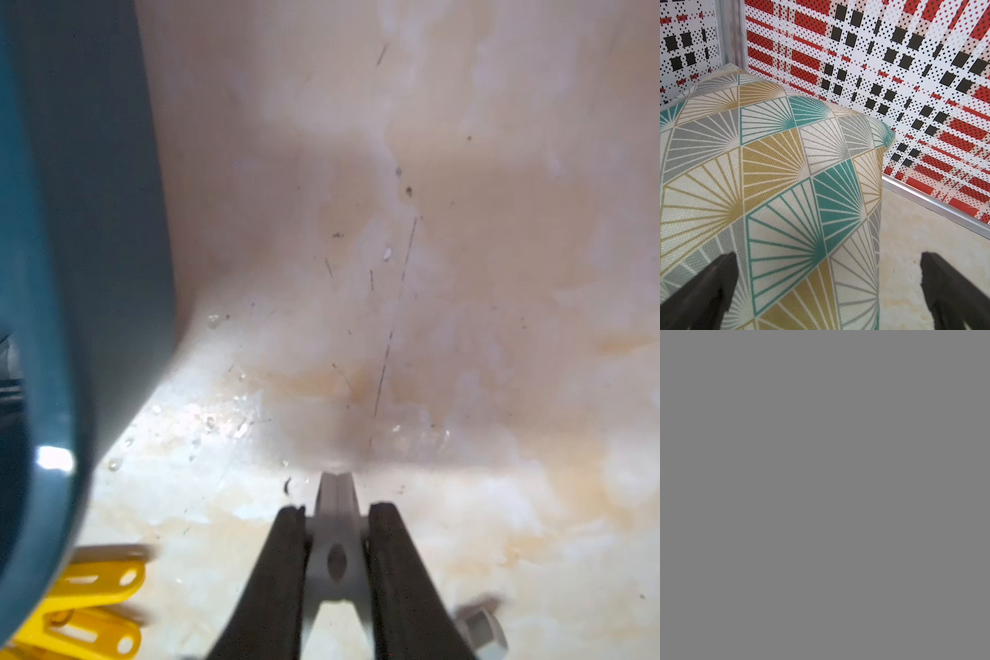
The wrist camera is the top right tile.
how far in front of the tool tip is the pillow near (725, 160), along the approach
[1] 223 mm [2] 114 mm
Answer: [2] 114 mm
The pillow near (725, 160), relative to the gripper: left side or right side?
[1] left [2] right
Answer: [1] left
